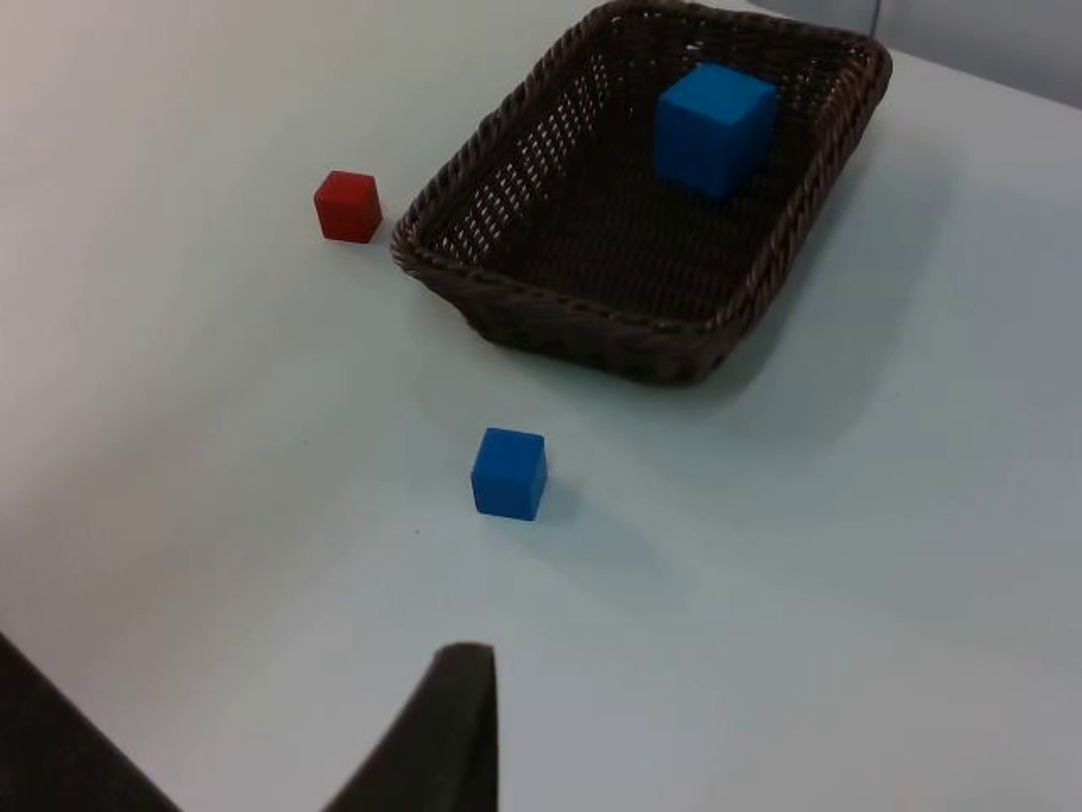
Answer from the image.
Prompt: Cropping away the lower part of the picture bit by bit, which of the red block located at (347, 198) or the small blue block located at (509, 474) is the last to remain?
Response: The red block.

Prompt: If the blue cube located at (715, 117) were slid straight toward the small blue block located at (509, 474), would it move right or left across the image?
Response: Left.

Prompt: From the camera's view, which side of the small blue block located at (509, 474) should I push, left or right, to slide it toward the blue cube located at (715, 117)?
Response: Left.

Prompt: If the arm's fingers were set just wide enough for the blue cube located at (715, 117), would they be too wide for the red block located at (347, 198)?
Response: Yes.

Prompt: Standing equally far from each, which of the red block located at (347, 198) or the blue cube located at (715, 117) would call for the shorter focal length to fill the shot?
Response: The blue cube.

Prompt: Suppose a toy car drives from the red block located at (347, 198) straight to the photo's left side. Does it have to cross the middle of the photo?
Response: No.

